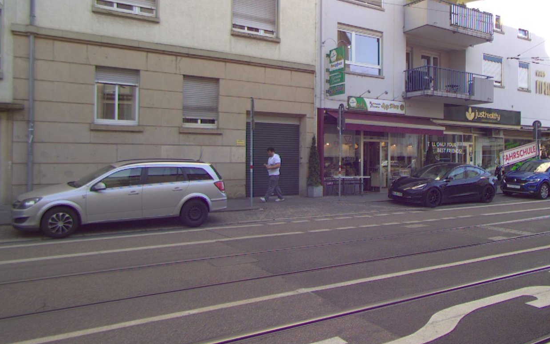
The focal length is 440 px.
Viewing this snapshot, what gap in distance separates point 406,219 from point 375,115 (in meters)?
8.21

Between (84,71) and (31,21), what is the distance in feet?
5.62

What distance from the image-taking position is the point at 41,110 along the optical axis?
12748 millimetres

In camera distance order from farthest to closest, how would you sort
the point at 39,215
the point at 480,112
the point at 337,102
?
the point at 480,112 → the point at 337,102 → the point at 39,215

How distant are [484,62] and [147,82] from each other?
16.4 meters

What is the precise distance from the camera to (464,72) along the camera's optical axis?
20.3 meters

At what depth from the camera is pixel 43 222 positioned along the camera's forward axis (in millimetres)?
9414

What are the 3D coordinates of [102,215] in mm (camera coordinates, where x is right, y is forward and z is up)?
(-3592, 9887, -877)

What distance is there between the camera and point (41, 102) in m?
12.8

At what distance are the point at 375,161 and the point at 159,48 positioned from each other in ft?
34.4

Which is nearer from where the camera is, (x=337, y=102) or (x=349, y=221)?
(x=349, y=221)

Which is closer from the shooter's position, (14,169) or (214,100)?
(14,169)

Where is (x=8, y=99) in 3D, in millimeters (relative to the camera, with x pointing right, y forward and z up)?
(-6814, 12266, 1825)

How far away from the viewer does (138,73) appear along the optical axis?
543 inches

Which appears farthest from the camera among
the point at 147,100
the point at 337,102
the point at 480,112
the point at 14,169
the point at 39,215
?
the point at 480,112

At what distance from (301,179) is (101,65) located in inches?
296

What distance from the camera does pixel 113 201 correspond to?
991 centimetres

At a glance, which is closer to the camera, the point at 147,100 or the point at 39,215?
the point at 39,215

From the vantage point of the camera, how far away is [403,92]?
1823cm

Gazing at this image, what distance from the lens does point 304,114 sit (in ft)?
53.8

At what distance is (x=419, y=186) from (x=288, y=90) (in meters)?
5.78

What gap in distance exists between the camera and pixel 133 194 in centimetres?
1008

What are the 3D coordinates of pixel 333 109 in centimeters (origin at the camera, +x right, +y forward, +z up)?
(231, 1703, 238)
